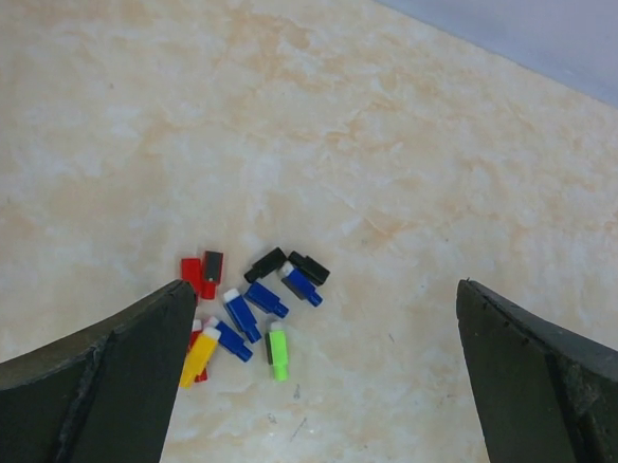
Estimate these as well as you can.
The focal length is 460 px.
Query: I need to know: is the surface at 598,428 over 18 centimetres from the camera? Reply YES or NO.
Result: NO
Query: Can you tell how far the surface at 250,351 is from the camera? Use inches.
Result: 12.6 inches
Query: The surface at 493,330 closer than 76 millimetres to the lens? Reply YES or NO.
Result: NO
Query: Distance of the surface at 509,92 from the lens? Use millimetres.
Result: 512 millimetres
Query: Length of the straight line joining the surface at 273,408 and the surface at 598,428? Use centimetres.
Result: 27.8 centimetres
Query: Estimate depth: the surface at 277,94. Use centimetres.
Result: 39.8 centimetres
